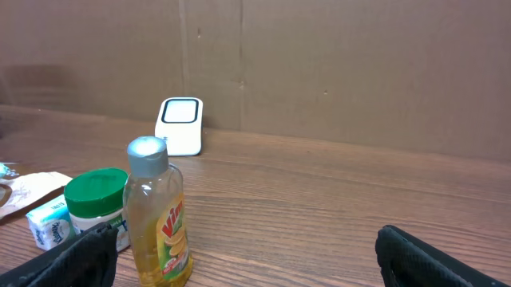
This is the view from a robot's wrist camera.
How far from the camera would you say the jar at (93, 191) is (millimetres)? A rough figure will do. Just the number.
Answer:
278
How far forward is the bottle at (153, 211), measured from the fingertips along where the gripper points (millimetres)? A rough figure will do. Just the number.
Answer:
99
